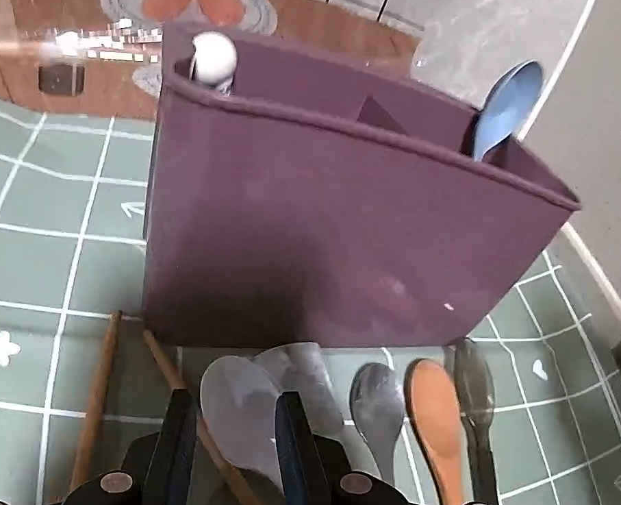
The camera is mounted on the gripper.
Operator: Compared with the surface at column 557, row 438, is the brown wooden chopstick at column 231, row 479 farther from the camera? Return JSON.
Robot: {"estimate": false}
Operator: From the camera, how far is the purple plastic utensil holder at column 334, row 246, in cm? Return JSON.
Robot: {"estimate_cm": 14.3}
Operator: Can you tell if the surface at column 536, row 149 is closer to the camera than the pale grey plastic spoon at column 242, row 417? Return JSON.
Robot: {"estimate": false}
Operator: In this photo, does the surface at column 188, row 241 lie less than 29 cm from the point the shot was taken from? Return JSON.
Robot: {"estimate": true}
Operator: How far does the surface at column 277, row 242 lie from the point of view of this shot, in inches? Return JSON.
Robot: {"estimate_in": 5.3}
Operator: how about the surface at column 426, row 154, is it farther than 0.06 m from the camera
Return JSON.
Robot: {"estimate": true}
